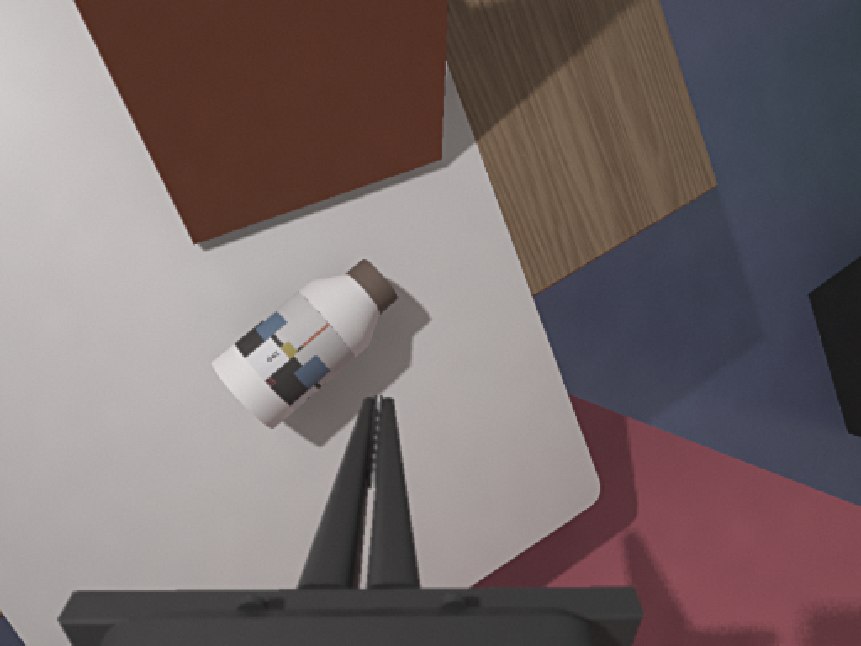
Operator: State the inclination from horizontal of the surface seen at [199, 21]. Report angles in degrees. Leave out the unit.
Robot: 46
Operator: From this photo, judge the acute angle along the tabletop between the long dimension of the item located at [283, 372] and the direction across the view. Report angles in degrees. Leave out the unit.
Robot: 39
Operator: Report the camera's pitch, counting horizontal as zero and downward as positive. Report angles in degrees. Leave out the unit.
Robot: 69
